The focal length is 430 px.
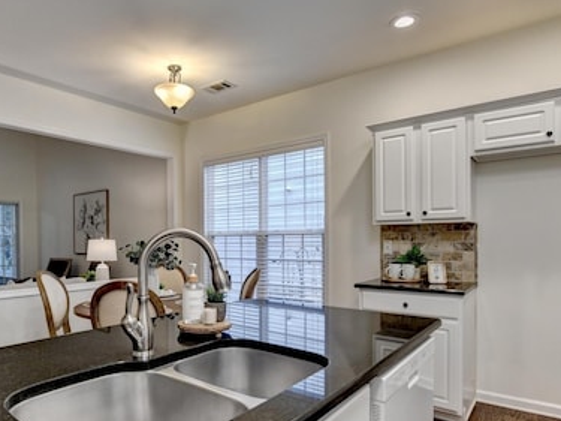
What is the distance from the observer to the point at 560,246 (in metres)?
3.14

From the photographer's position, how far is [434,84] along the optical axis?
3681 mm

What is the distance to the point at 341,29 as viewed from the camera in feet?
10.8

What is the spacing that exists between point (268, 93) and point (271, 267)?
70.2 inches

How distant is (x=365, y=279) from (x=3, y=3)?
338 cm

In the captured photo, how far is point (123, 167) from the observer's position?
6181mm

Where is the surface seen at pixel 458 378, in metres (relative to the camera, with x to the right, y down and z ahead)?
(1.15, 1.10, 2.80)

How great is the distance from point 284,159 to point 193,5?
1889 millimetres

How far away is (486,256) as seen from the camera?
338 centimetres

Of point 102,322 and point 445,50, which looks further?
point 445,50

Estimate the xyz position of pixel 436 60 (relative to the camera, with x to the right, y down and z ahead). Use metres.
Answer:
(1.23, -1.18, 3.69)

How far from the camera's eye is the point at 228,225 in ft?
16.0

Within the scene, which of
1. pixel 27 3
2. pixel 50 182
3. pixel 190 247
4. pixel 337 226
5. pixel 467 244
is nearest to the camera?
pixel 27 3

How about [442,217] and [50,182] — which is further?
[50,182]

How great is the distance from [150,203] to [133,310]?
4750 millimetres

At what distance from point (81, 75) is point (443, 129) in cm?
310

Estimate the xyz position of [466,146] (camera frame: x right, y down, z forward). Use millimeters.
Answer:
(1288, -433, 3186)

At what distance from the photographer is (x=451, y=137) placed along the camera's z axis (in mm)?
3235

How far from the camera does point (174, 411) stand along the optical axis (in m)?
1.14

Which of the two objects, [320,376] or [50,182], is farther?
[50,182]

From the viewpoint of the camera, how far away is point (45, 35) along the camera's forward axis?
3155mm

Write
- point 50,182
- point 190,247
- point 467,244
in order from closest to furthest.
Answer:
point 467,244 → point 190,247 → point 50,182

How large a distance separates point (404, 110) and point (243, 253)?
85.4 inches
